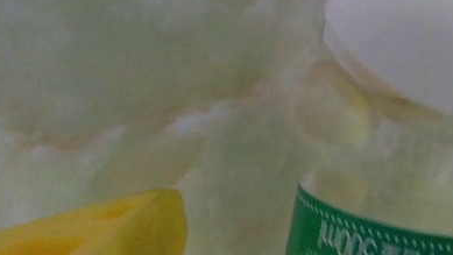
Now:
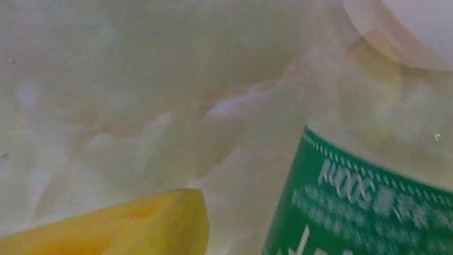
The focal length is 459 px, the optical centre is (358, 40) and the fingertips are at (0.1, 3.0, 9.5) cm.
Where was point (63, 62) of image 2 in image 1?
[6, 63]
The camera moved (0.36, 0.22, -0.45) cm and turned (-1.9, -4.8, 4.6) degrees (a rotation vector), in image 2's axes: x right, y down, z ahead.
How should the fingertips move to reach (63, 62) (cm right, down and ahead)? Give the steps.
Same point in image 1: (6, 63)
Lens distortion: small
With the camera's turn undone = (6, 63) rotated by (1.9, 4.8, -4.6) degrees = (66, 72)
Parallax in y = 72 - 62 = 10 px
Pixels from centre = 72 - 40 = 32 px
Depth = (focal length * move down - pixels from centre * move ahead) / parallax = (459 * 0.22 - 32 * (-0.45)) / 10 = (100.98 - (-14.4)) / 10 = 115.38 / 10 = 11.5 cm
Right of the camera = (x - centre x) * depth / focal length = (63 - 358) * 11.5 / 459 = -7.4 cm
Down from the camera = (y - centre y) * depth / focal length = (62 - 40) * 11.5 / 459 = 0.6 cm
From the fingertips = (right, down, depth) - fingertips = (-7.4, 0.6, 11.5) - (0.1, 3.0, 9.5) = (-7.5, -2.4, 2.0) cm
Would closing now pinch that exact spot? no
